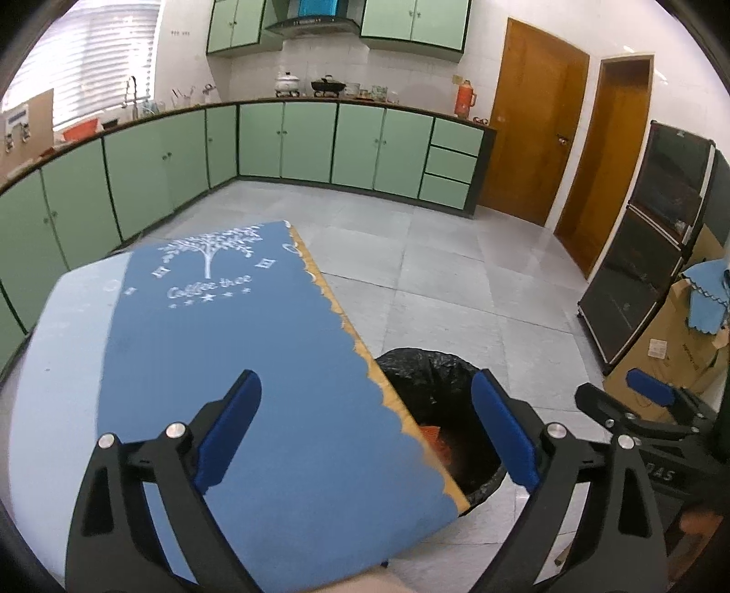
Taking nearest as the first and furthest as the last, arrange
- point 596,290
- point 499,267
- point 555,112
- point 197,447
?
point 197,447 < point 596,290 < point 499,267 < point 555,112

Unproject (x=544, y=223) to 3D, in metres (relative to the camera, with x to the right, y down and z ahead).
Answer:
(1.882, -0.817, 2.483)

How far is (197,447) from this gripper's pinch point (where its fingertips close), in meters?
0.084

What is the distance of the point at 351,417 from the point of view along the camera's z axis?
0.254 m

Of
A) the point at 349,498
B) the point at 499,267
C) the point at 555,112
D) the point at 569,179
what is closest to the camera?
the point at 349,498

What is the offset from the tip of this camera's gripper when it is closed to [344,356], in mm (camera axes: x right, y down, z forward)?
(-26, 29, 181)

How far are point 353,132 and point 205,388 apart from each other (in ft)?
7.079

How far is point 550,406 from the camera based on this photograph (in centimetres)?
85.2

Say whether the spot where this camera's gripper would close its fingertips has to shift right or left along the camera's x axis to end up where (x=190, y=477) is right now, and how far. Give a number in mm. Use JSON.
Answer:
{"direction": "left", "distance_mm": 48}

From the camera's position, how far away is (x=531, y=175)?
2.228 metres

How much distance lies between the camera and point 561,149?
196.2 cm

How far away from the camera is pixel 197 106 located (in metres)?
1.413

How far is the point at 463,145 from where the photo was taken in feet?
5.855

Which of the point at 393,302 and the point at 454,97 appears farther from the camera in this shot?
the point at 454,97

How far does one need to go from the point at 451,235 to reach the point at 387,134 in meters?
0.917

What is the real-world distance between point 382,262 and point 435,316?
1.430 ft

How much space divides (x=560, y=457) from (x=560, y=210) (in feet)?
10.014

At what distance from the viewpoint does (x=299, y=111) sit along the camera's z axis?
6.025 feet

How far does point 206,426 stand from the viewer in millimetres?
73

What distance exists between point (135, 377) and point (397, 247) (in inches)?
58.09

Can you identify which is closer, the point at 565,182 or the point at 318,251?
the point at 318,251

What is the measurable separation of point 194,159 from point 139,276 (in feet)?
6.152

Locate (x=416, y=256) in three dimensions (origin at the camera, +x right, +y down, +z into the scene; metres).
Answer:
(0.271, -0.245, 1.544)

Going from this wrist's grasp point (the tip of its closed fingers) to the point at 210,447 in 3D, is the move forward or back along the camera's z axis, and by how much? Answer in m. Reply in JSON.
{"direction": "back", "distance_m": 0.064}

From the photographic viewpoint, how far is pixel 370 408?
26.4 centimetres

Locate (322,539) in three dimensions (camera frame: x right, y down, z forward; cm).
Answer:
(-3.6, 18.8, 15.8)

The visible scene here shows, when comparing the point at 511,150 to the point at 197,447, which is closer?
the point at 197,447
